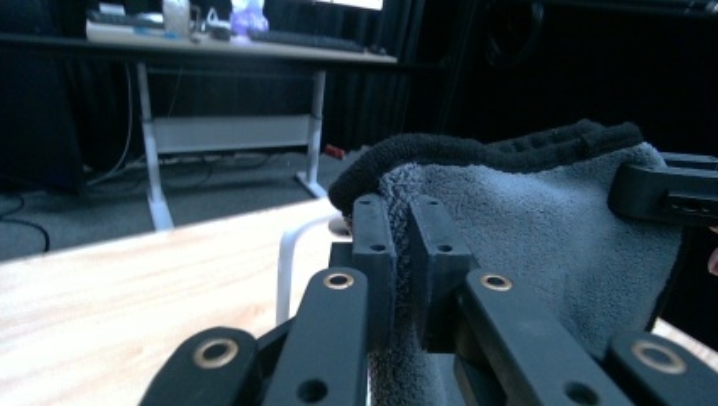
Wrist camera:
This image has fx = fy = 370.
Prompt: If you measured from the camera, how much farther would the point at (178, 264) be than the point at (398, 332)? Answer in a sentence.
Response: The range offset of the point at (178, 264) beyond the point at (398, 332) is 32.2 cm.

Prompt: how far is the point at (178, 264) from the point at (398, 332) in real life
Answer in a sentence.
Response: The distance of the point at (398, 332) from the point at (178, 264) is about 38.9 cm.

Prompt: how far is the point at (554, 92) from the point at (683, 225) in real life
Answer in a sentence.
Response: Measured in 3D, the distance from the point at (683, 225) to the point at (554, 92) is 126.7 cm.

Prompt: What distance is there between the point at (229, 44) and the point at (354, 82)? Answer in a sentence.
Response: The point at (229, 44) and the point at (354, 82) are 120.0 cm apart.

